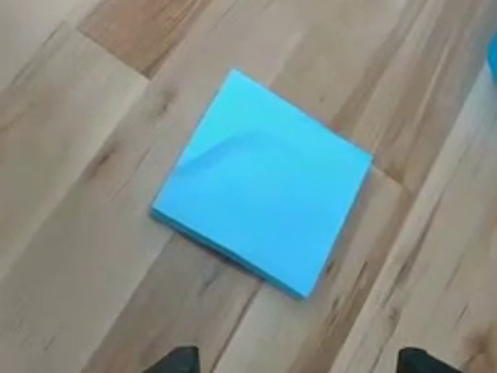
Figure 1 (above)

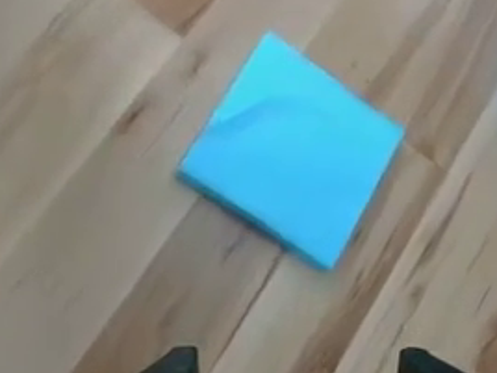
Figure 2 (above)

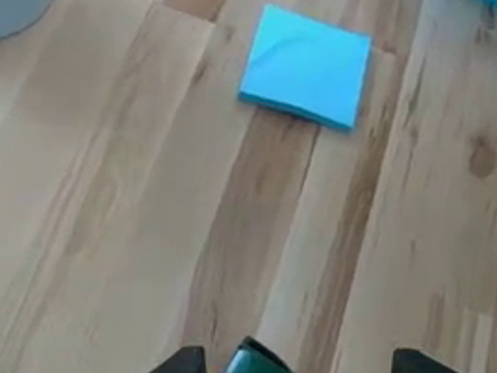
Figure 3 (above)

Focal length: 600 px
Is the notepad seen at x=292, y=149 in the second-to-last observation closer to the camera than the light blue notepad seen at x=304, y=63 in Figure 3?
yes

